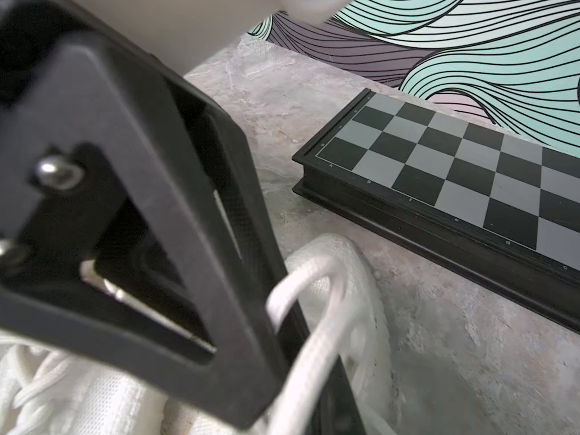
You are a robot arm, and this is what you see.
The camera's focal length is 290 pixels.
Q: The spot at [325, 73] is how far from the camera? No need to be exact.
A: 0.49 m or so.
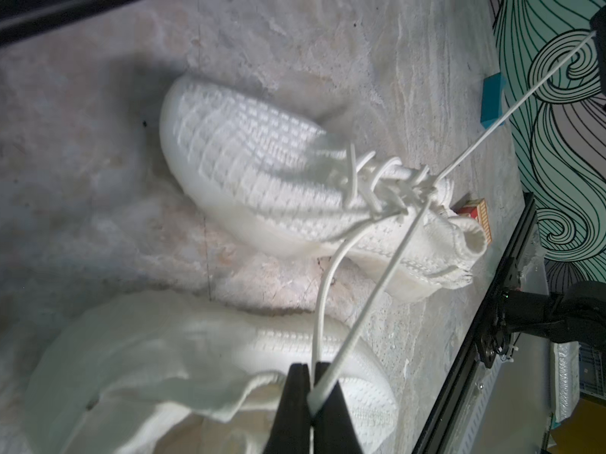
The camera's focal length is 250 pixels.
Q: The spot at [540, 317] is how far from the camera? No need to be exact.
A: 0.37 m or so.
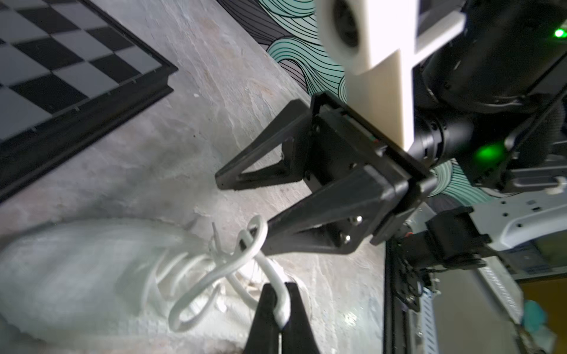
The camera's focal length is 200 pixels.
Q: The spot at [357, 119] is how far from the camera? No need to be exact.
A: 0.14 m or so.
